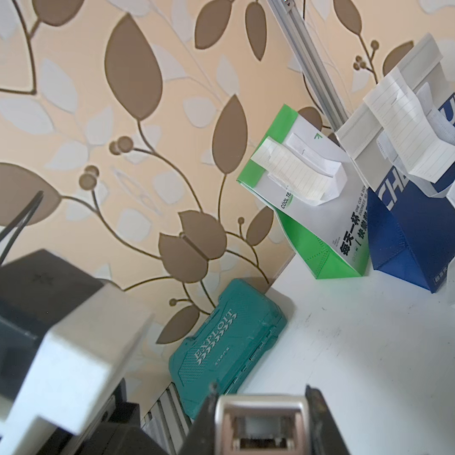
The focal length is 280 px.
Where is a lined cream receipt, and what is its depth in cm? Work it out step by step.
Position in the image: (427, 155)
Edges: (376, 86), (444, 173)
Size in pixels = sqrt((444 - 376)^2 + (173 - 86)^2) = 110 px
Real size ≈ 12.8 cm
Distance = focal length * real size / size in pixels = 280 * 12.8 / 110 = 32.6 cm
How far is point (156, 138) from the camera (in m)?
0.553
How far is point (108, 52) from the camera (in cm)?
49.1
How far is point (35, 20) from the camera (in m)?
0.439
